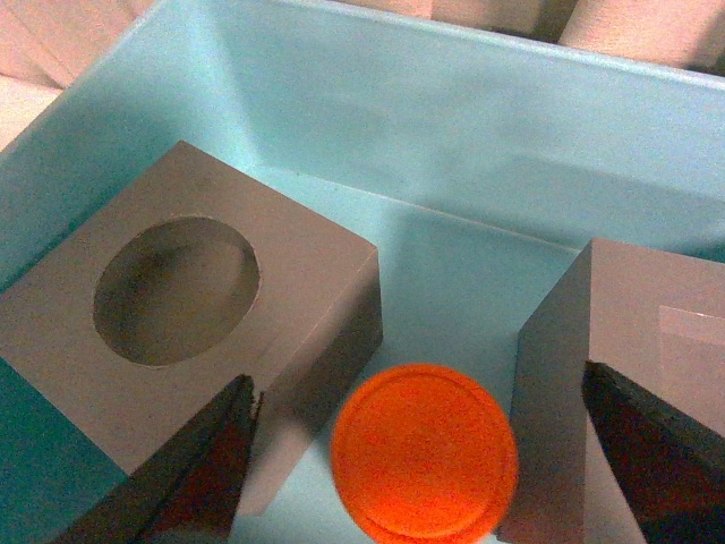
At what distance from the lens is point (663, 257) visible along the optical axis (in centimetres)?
14.0

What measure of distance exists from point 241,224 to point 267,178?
0.409ft

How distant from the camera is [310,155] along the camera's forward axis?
25.1 centimetres

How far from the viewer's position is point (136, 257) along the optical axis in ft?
0.493

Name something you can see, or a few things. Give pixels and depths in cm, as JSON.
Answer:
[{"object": "orange cylinder", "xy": [424, 451], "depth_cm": 11.8}]

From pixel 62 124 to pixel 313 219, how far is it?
94 millimetres

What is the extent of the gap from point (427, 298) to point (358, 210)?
6.6 centimetres

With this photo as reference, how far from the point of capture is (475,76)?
0.178 m

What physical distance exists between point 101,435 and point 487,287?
6.99 inches

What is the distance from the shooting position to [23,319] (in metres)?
0.135

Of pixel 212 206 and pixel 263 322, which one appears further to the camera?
pixel 212 206

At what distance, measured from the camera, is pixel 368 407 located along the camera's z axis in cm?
12.6

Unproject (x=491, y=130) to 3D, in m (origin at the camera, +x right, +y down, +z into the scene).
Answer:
(0.056, -0.064, 0.196)

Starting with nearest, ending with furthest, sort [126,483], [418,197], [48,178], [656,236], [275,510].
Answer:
[126,483], [48,178], [275,510], [656,236], [418,197]

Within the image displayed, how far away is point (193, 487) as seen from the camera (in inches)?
2.83

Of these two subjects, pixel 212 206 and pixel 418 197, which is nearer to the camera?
pixel 212 206

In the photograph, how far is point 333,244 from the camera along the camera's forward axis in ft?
0.476

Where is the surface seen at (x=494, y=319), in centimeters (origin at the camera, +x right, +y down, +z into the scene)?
(6.5, 2.0, 22.2)
